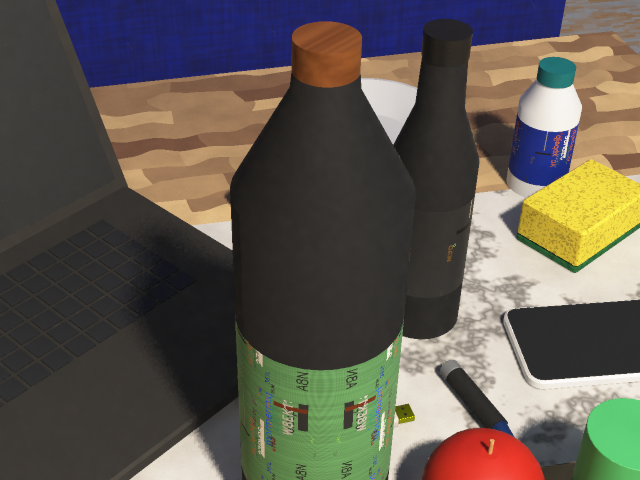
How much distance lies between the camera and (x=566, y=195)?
0.81 meters

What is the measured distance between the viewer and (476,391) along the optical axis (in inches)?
26.63

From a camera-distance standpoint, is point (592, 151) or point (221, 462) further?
point (592, 151)

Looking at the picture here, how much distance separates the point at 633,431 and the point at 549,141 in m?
0.33

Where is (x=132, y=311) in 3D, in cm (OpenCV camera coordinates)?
(-13.6, 5.2, 73.5)

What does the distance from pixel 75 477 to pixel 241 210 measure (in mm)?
249

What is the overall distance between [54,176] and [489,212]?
361 mm

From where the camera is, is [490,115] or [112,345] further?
[490,115]

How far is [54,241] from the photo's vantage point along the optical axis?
0.80 metres

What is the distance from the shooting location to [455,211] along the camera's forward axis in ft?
2.19

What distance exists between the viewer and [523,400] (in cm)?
69.0

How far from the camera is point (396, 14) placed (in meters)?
1.21

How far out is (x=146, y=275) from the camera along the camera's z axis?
2.512ft

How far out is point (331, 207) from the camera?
44.2 cm

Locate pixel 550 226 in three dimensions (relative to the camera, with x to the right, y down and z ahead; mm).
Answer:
(181, -11, 795)

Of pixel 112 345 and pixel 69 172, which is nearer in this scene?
pixel 112 345

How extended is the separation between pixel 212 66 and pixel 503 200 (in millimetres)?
455
